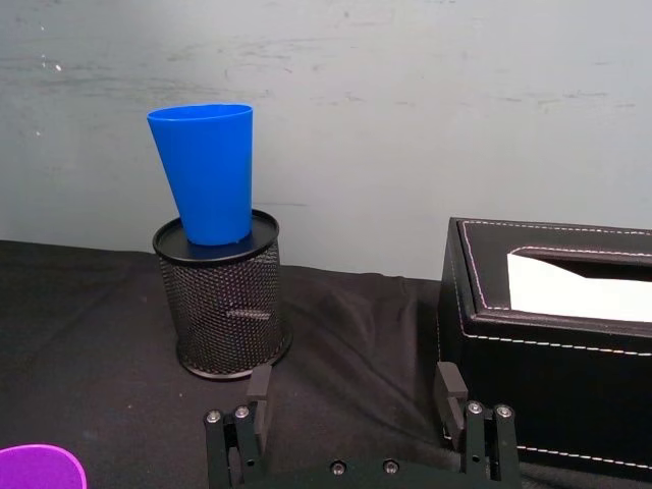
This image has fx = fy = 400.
> Of the spot at pixel column 168, row 444 and the spot at pixel column 406, row 18, which sits deeper in the scene?
spot at pixel column 406, row 18
> Of the spot at pixel column 432, row 447 and the spot at pixel column 402, row 29, which sits deeper in the scene?
spot at pixel column 402, row 29
> Of the spot at pixel column 593, row 439 and the spot at pixel column 506, row 37, which sits deeper in the scene?
spot at pixel column 506, row 37
> So how far is the spot at pixel column 168, row 444 from the spot at pixel column 203, row 272? Use cm. Leave out the unit.
10
> Please estimate how far the spot at pixel column 593, row 439 lies from the spot at pixel column 506, row 37. Use cm. Leave out the unit.
52
> Looking at this photo, what's the depth of the spot at pixel column 203, row 272? Use cm. Leave out the unit.
24
